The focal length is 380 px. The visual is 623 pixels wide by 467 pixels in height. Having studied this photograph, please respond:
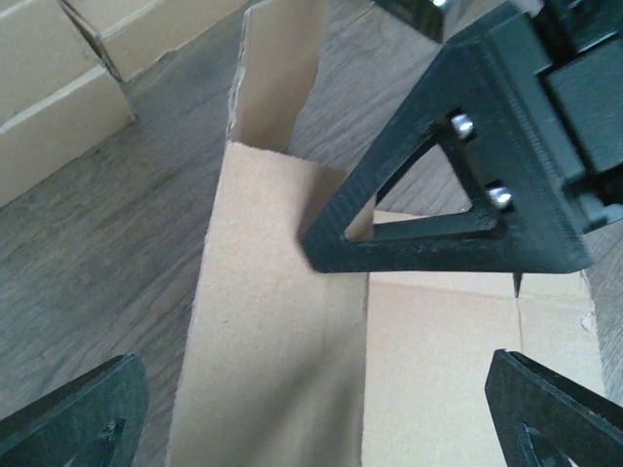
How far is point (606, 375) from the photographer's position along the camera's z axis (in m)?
0.296

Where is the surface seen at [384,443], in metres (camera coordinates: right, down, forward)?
(0.050, 0.147, 0.270)

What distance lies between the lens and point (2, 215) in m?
0.308

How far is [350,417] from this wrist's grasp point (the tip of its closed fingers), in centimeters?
4.4

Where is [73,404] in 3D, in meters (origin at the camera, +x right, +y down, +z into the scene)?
(-0.044, 0.030, 0.068)

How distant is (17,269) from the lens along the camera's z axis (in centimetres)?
29.4

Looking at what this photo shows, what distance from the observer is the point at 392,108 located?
36.7 cm

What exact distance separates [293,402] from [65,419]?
7.0 centimetres

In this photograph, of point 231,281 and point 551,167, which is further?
point 231,281

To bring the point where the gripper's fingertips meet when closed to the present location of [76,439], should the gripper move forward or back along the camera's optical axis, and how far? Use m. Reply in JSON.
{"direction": "back", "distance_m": 0.026}

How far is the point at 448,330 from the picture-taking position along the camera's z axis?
300mm

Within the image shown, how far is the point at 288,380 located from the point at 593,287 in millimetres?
313

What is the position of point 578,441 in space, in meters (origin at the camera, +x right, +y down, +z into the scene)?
(0.045, 0.035, 0.064)

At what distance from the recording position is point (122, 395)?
84mm

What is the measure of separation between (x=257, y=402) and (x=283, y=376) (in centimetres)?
1.1

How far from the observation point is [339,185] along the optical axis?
5.91 inches

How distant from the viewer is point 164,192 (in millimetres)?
323

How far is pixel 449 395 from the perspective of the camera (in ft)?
0.931

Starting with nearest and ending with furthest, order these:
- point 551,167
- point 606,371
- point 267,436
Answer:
point 551,167
point 267,436
point 606,371

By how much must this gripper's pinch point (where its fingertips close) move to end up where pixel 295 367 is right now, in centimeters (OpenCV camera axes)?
(-0.7, 0.8, 3.1)

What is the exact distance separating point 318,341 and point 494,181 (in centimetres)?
7.5

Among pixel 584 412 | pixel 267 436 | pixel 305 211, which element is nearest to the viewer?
pixel 584 412

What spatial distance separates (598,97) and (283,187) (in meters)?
0.096

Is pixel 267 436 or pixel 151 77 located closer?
pixel 267 436

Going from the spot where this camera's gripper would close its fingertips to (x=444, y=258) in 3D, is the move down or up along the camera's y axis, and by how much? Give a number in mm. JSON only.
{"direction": "up", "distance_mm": 28}

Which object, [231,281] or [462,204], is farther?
[462,204]
